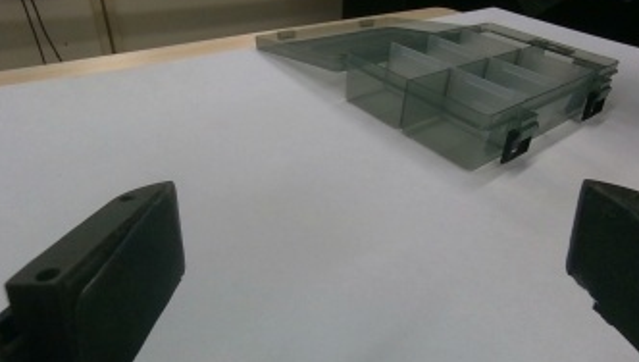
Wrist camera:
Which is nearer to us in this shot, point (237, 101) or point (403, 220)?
point (403, 220)
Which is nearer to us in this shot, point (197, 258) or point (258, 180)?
point (197, 258)
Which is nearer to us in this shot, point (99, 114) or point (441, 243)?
point (441, 243)
